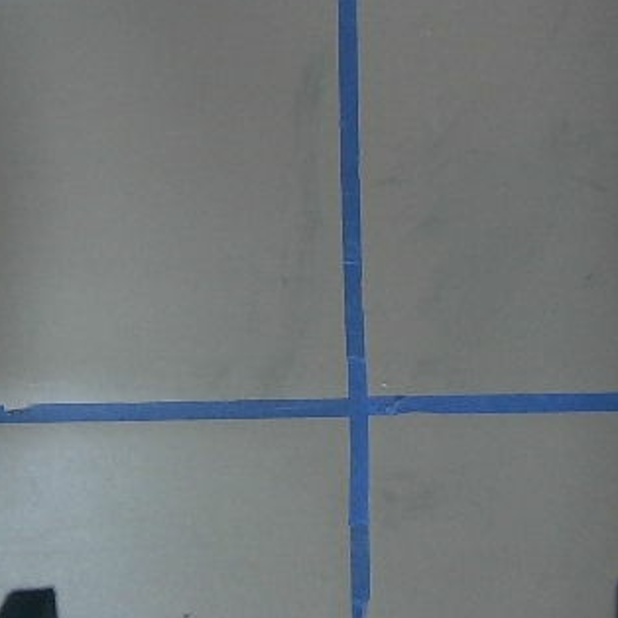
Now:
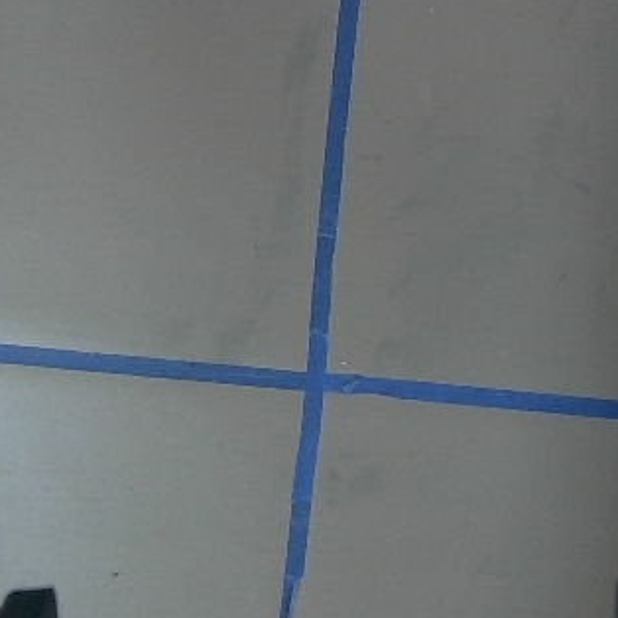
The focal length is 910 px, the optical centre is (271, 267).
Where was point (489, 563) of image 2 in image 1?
[552, 568]
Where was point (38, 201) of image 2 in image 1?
[72, 263]
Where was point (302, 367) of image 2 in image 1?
[343, 393]
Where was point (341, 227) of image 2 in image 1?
[366, 253]
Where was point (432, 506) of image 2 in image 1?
[488, 517]
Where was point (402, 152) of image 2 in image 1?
[416, 174]
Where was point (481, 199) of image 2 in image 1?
[499, 210]
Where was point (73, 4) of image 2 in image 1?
[84, 72]
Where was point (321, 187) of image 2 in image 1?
[342, 217]
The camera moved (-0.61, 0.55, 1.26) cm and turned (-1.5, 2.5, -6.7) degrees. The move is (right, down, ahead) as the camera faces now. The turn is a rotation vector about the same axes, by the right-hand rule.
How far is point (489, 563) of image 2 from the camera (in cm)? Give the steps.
In image 1: (552, 568)
Lens distortion: small
Corrected for the turn = (552, 568) rotated by (1.5, -2.5, 6.7) degrees = (472, 566)
Parallax in x = 472 - 489 = -17 px
Pixels from centre = 472 - 271 = 201 px
Depth = (focal length × move right - pixels from centre × move ahead) / parallax = (910 × (-0.61) - 201 × 1.26) / (-17) = (-555.1 - 253.26) / (-17) = -808.36 / (-17) = 47.6 cm
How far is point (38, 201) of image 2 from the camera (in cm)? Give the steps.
In image 1: (72, 263)
Lens distortion: small
Corrected for the turn = (72, 263) rotated by (1.5, -2.5, 6.7) degrees = (33, 213)
Parallax in y = 213 - 201 = 12 px
Pixels from centre = 213 - 267 = -54 px
Depth = (focal length × move down - pixels from centre × move ahead) / parallax = (910 × 0.55 - (-54) × 1.26) / 12 = (500.5 - (-68.04)) / 12 = 568.54 / 12 = 47.4 cm
